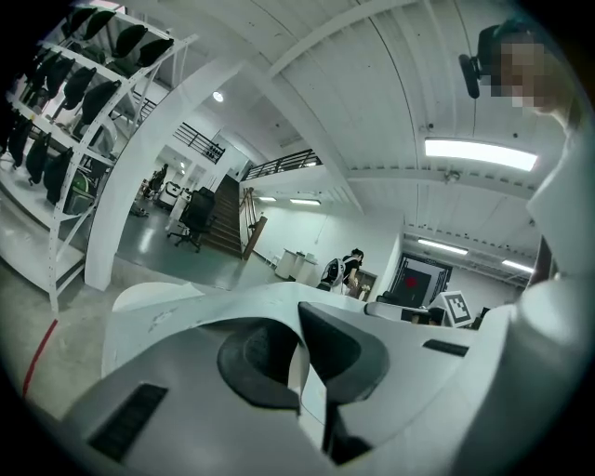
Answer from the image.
(1) Hey, which is nearer the camera, pixel 217,267 or pixel 376,237?
Solution: pixel 217,267
(2) Quick one: depth of pixel 257,274 in m?
Solution: 3.01 m
(3) What distance is pixel 207,271 from the camera at in m?
Solution: 1.87 m
(4) Can you estimate how far pixel 217,267 is from pixel 376,237 in m?
Solution: 3.31 m
(5) Looking at this photo, is pixel 316,231 or pixel 254,122 farther from where the picture was taken?
Solution: pixel 254,122
(6) What's the range from the camera to pixel 370,170 in m?
Solution: 2.19 m
(7) how far pixel 257,274 from pixel 316,231
Use m.
Solution: 2.07 m
